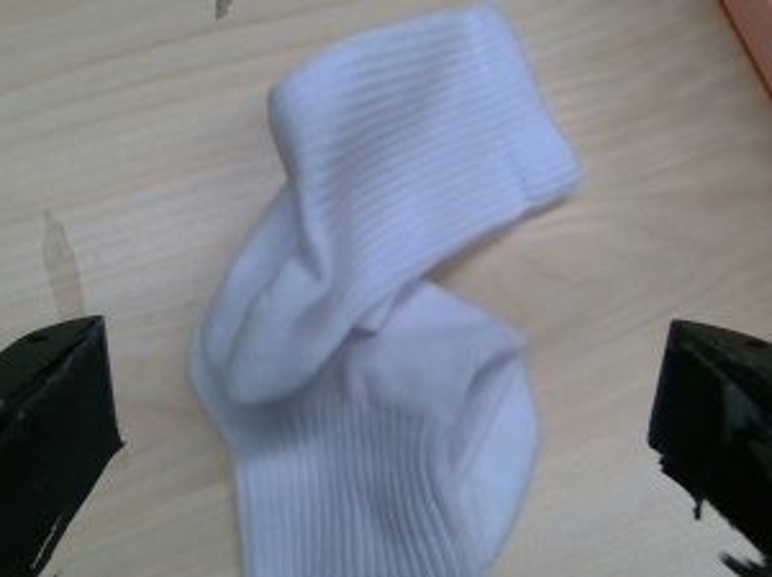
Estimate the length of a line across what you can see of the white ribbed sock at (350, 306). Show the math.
Actual size ≈ 9.2 cm
Endpoints: (219, 287), (516, 331)
Apparent size = √((516 - 219)² + (331 - 287)²) = 300 px
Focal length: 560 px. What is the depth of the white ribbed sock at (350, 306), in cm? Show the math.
Depth = focal length · actual size / apparent size = 560 · 9.2 / 300 = 17.2 cm
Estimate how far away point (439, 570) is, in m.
0.148
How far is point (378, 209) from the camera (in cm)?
16.2
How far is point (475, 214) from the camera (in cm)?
18.0
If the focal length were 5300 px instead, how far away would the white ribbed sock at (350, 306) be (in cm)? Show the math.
Depth = focal length · actual size / apparent size = 5300 · 9.2 / 300 = 162.5 cm
